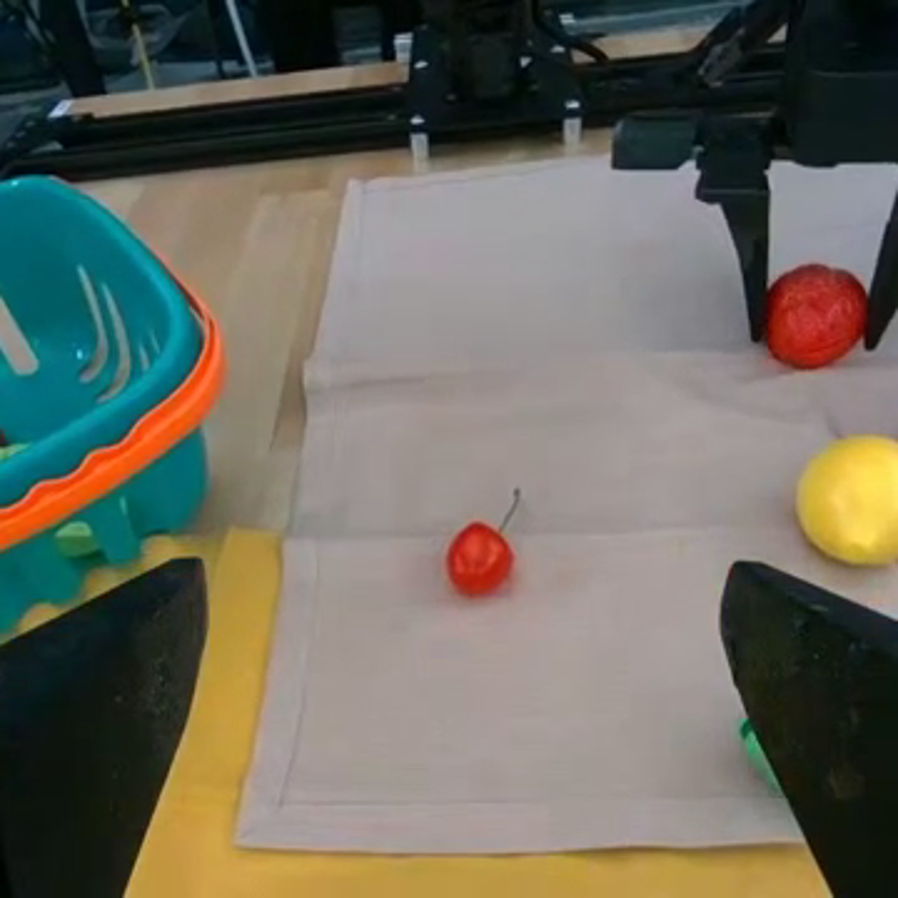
claw alignment to the pink-red round toy fruit at <819, 295>: 17.1 cm to the right, 0.3 cm up
remaining fingertip advance to the pink-red round toy fruit at <819, 295>: 25.3 cm
